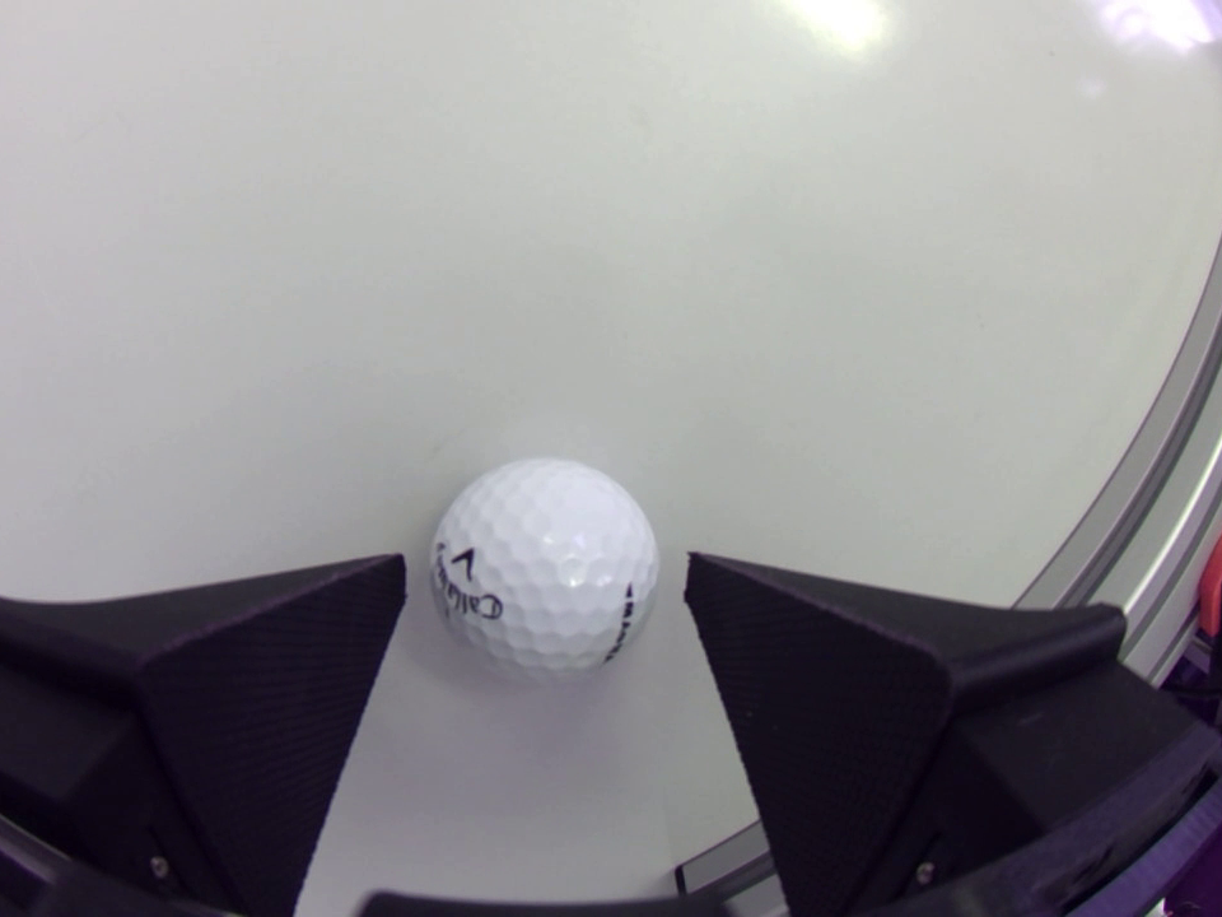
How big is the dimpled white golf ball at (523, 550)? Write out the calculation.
Real size ≈ 3.9 cm
Edges: (455, 501), (637, 632)
Size in the image = √((637 - 455)² + (632 - 501)²) = 224 px
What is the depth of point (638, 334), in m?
0.12
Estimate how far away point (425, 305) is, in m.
0.12
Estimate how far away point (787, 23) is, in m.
0.10
